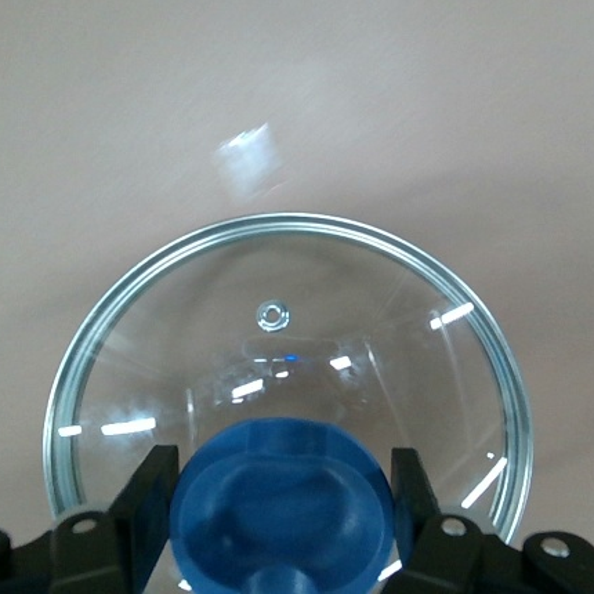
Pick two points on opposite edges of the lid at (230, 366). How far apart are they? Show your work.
Real span ~ 16.1 cm
Endpoints: (65, 357), (521, 383)
Span in pixels = sqrt((521 - 65)**2 + (383 - 357)**2) = 457 px
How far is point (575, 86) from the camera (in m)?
0.263
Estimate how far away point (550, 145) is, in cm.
26.7
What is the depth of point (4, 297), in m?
0.263
